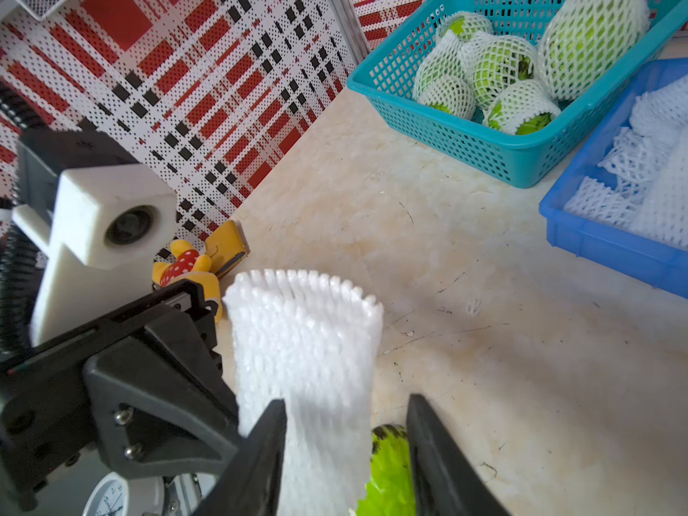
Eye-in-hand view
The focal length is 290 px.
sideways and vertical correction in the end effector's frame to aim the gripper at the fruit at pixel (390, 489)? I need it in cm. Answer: Go 3.5cm right and 14.6cm down.
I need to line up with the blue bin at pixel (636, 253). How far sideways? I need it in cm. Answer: Should be 23.0cm right.
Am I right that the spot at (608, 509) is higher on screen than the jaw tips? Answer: No.
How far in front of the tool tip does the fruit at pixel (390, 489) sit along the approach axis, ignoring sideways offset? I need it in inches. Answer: The fruit at pixel (390, 489): 2.1in.
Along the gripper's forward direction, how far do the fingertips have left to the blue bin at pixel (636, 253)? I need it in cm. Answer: Approximately 14.1cm.
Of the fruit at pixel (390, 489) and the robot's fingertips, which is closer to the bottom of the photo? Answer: The fruit at pixel (390, 489) is nearer the bottom of the photo than the robot's fingertips.
